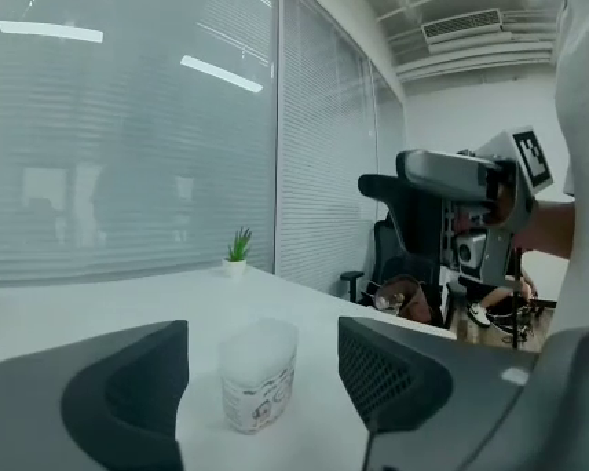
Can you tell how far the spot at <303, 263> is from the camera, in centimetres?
The camera is 94.5 cm from the spot at <303, 263>.

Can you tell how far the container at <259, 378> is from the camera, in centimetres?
The camera is 13.7 cm from the container at <259, 378>.

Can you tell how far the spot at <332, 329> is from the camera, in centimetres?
The camera is 32.4 cm from the spot at <332, 329>.

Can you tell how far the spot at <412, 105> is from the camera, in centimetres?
The camera is 225.5 cm from the spot at <412, 105>.

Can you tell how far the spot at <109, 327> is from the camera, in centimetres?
The camera is 23.0 cm from the spot at <109, 327>.

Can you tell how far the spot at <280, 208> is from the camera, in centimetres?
The camera is 78.8 cm from the spot at <280, 208>.

